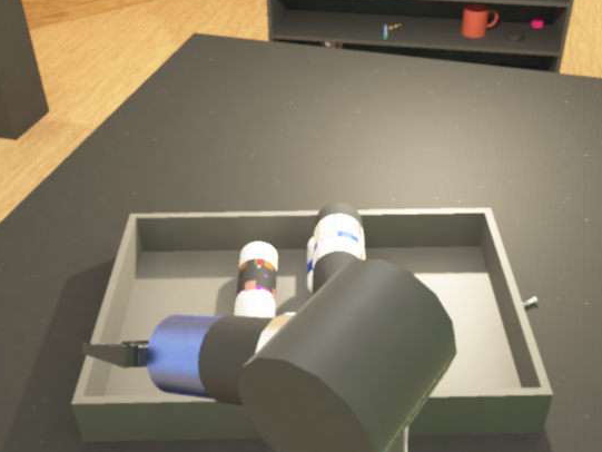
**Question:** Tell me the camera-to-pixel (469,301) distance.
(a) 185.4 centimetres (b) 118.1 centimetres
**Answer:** (b) 118.1 centimetres

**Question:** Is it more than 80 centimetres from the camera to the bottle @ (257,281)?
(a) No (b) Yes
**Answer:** (b) Yes

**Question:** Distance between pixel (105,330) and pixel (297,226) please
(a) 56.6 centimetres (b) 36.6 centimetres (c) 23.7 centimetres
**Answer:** (b) 36.6 centimetres

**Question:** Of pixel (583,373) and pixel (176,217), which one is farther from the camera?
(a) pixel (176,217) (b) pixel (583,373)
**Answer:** (a) pixel (176,217)

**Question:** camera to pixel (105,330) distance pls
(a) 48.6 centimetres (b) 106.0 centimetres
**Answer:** (b) 106.0 centimetres

